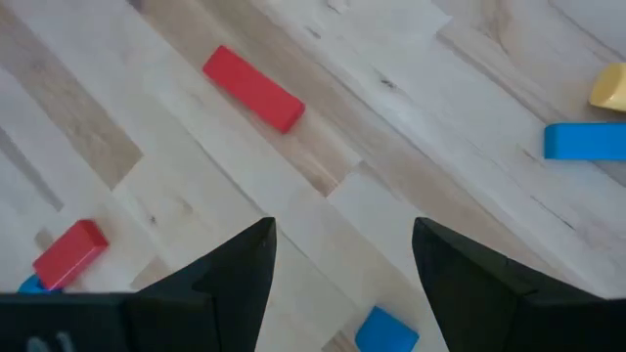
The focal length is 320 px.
Prompt: Tell me the sideways distance I'd have to cover to line up with the blue block at (592, 141).
A: 7.0 in to the right
B: 7.0 in to the left
Response: A

Prompt: Compute the depth of the yellow block at (607, 97) in camera coordinates.
A: 4.1 in
B: 8.3 in
Response: B

Prompt: Quick sanity check: is the red block at (277, 107) closer than 9 in to the end effector tips?
A: No
B: Yes
Response: B

Prompt: tcp to the blue block at (592, 141) along the approach axis, how far
A: 14.1 in
B: 2.6 in
C: 8.0 in
D: 4.5 in
Response: D

Prompt: The yellow block at (607, 97) sideways from the fingers: how far?
A: 7.3 in to the left
B: 7.3 in to the right
Response: B

